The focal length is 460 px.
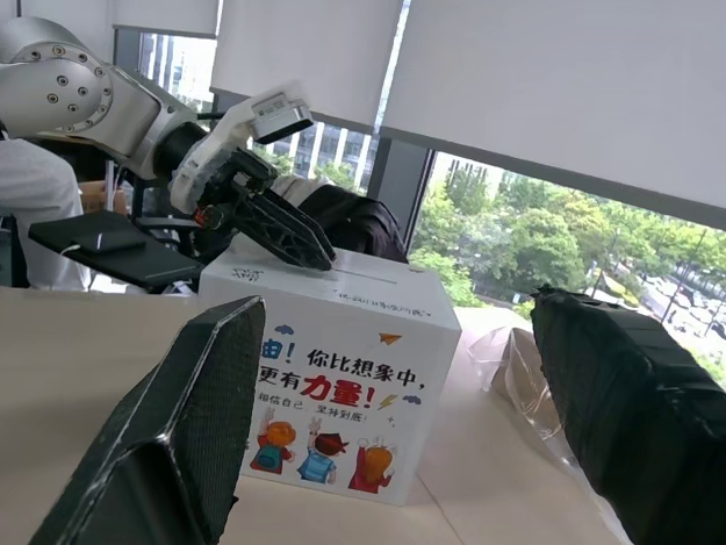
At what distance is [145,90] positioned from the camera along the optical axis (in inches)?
12.57

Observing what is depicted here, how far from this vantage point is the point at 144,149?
0.327 meters

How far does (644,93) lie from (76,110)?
59.1 centimetres

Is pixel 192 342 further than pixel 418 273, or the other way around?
pixel 418 273

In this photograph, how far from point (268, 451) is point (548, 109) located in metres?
0.572

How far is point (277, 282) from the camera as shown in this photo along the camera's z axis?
300 millimetres

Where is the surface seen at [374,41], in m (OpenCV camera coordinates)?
(0.023, -0.452, 0.888)

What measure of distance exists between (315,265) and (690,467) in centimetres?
28.7

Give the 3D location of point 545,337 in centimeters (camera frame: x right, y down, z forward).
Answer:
(3.8, 1.3, 9.5)

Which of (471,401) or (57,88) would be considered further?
(471,401)

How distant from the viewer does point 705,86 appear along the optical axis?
0.502 metres

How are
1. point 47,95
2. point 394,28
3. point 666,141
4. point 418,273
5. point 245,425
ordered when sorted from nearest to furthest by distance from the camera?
point 245,425 < point 47,95 < point 418,273 < point 666,141 < point 394,28

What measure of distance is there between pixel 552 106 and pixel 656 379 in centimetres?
65.4

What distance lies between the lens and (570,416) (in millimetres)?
84

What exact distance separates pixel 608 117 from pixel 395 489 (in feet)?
1.695

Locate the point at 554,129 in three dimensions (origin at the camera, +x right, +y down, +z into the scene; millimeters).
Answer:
(263, -196, 628)

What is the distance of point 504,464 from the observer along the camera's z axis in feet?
1.313

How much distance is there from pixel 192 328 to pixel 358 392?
9.39 inches

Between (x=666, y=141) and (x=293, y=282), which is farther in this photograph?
(x=666, y=141)

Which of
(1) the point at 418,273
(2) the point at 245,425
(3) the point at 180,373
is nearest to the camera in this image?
(3) the point at 180,373

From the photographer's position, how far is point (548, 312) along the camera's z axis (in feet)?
0.309

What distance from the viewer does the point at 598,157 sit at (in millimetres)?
582

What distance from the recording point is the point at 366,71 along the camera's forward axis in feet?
2.961
